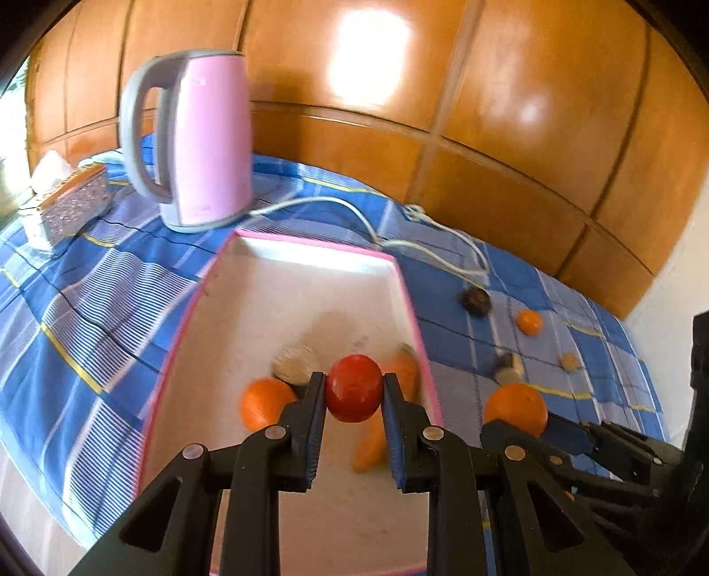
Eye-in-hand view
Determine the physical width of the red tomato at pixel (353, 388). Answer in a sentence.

The physical width of the red tomato at pixel (353, 388) comes out to 24 millimetres.

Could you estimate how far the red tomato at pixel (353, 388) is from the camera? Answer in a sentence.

From the look of it, the red tomato at pixel (353, 388) is 106 millimetres from the camera.

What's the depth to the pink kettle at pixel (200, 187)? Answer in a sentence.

The camera sees the pink kettle at pixel (200, 187) at a depth of 268 millimetres.

